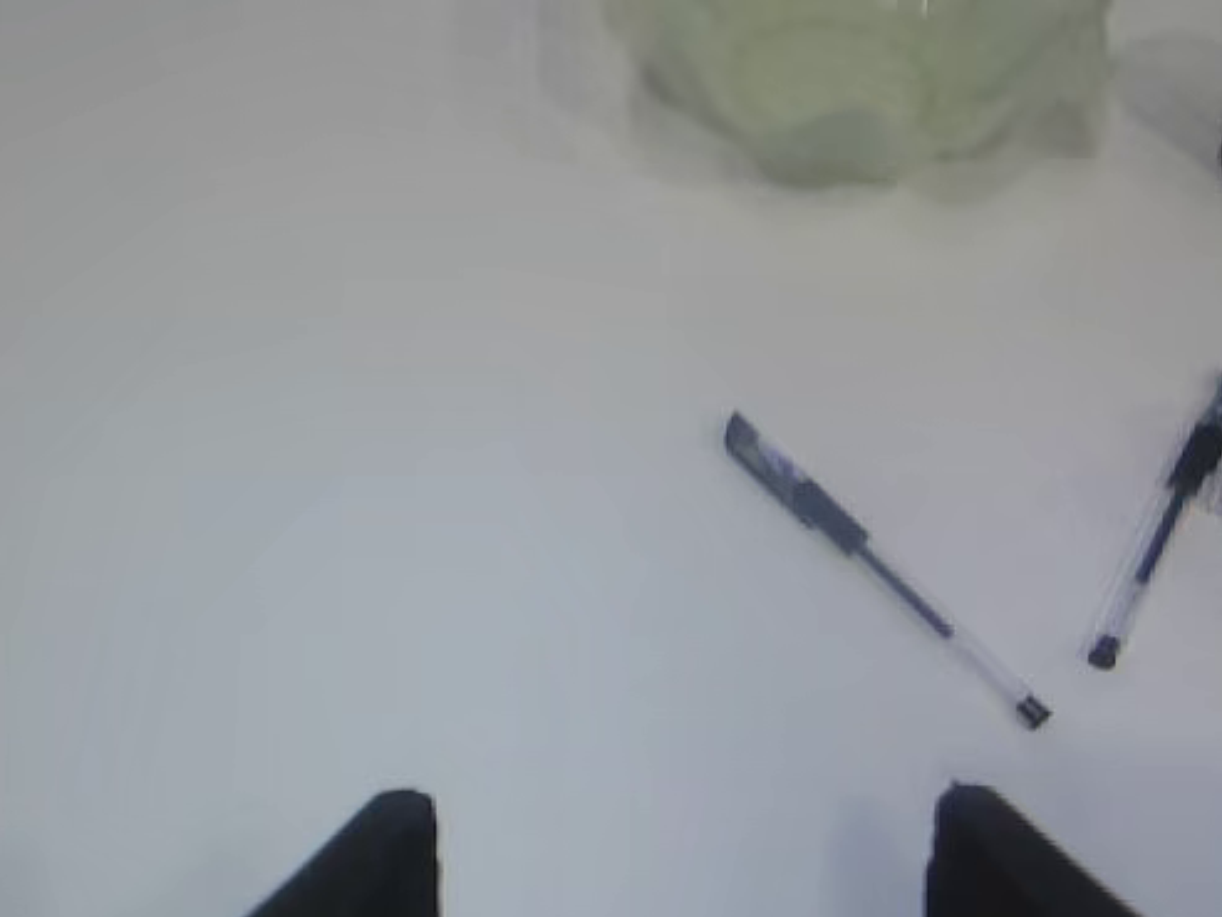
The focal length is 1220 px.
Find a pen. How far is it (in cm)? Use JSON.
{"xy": [767, 464], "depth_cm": 43.3}
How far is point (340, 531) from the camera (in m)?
0.41
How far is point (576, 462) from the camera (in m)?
0.43
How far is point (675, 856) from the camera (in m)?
0.36
